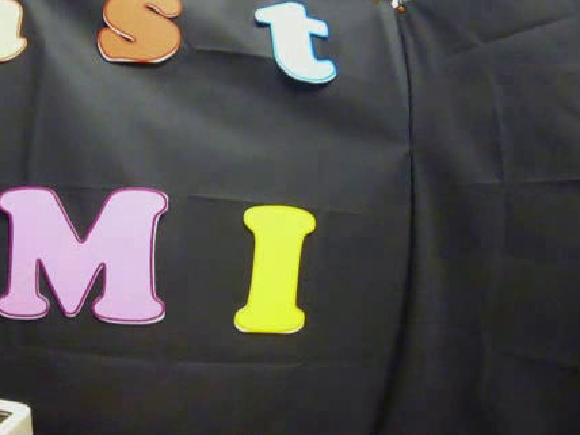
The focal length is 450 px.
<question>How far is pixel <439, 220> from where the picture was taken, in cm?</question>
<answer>106.9 cm</answer>
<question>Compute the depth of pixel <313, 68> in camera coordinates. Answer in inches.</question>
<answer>43.7 in</answer>
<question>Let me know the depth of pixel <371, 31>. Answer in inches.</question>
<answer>48.2 in</answer>
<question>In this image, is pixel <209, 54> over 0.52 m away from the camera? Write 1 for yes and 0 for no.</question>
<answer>1</answer>
